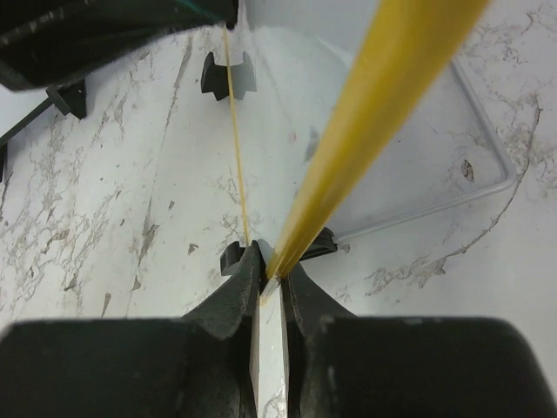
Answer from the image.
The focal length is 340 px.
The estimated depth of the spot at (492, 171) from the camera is 18.3 centimetres.
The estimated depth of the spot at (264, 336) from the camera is 21.7 centimetres.
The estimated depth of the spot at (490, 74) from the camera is 19.6 centimetres.
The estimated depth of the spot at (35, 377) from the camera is 3.1 centimetres.
